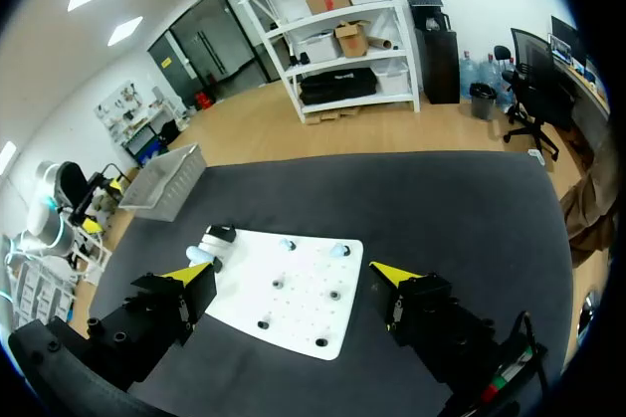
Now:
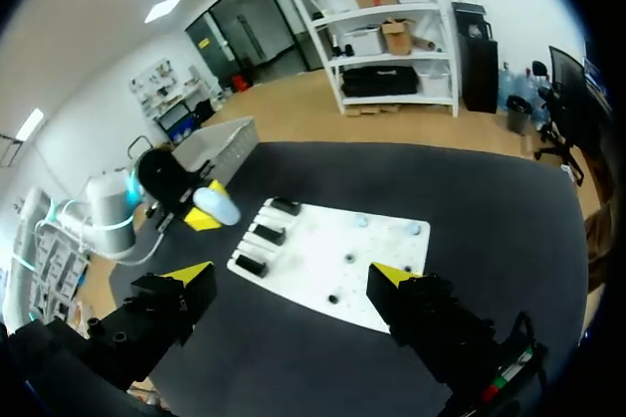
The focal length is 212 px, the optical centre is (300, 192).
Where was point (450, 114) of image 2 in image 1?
[411, 110]
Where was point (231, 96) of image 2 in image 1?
[195, 114]
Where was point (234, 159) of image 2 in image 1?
[182, 188]
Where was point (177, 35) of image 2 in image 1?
[140, 56]
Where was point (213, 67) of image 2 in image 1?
[176, 86]
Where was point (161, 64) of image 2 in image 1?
[125, 87]
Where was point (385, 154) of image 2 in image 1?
[320, 169]
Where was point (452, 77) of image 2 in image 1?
[411, 72]
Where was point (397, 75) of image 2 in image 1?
[355, 77]
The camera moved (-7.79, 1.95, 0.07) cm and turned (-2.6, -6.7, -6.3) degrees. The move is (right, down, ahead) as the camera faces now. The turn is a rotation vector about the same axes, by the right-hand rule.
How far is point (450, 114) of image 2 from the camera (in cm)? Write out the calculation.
Match in image 1: (411, 110)
Lens distortion: too large to triangulate
Depth ≈ 142.1 cm
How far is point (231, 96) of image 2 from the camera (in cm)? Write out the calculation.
Match in image 1: (195, 114)
Lens distortion: too large to triangulate
Depth ≈ 440.4 cm
